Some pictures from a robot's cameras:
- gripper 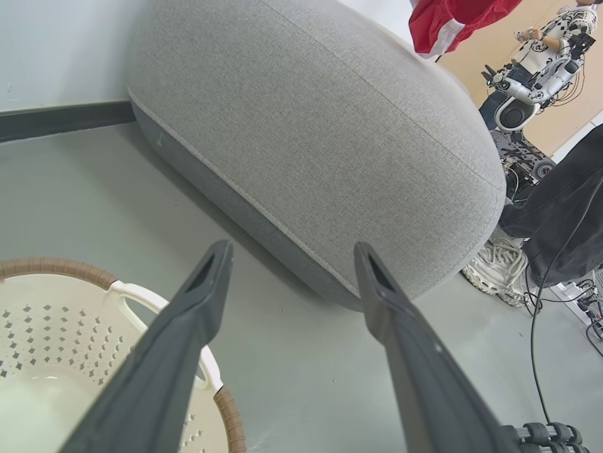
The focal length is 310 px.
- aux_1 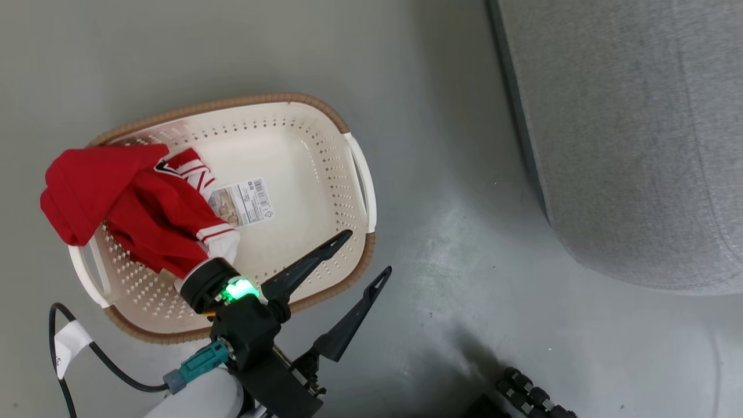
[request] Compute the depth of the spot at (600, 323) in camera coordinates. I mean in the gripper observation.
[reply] 1.137 m
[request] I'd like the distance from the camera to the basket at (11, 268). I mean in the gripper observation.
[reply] 0.189 m
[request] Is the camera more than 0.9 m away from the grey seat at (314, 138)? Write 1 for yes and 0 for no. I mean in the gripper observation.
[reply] 0
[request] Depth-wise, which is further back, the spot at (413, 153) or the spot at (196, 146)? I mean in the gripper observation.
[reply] the spot at (196, 146)
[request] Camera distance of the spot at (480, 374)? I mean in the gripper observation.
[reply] 0.632 m
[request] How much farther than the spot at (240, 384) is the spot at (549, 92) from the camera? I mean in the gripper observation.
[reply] 1.456 m
